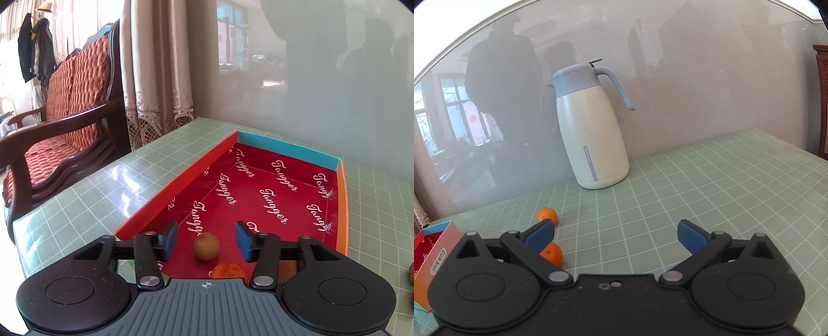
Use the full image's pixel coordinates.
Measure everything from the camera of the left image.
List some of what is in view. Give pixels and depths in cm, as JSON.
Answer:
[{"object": "orange fruit", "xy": [229, 270], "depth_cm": 14.5}, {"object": "brown fruit", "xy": [206, 246], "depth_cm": 16.7}, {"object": "red box", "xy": [181, 178], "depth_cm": 20.1}]

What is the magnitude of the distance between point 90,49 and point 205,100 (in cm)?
61.0

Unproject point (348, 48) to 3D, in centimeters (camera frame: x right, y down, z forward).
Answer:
(30.9, -28.3, 26.2)

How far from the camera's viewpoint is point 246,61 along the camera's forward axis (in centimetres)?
43.1

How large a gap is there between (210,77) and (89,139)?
0.541 metres

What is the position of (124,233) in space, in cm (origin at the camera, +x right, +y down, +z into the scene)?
(-6.6, 4.4, 14.0)

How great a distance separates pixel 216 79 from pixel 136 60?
0.769 ft

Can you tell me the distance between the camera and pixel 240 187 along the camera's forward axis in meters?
0.271

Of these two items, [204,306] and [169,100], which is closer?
[204,306]

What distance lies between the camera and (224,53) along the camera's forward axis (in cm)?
45.2

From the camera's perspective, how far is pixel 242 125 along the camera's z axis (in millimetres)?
529

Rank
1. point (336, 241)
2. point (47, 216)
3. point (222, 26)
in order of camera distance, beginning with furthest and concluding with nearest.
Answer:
1. point (222, 26)
2. point (47, 216)
3. point (336, 241)

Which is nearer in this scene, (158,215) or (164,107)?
(158,215)

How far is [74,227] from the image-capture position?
8.14 inches

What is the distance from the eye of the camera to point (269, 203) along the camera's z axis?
0.243 meters

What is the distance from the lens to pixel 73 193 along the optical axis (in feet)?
0.850

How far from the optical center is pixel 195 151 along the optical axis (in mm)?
366

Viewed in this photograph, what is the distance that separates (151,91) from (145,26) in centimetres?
19.8
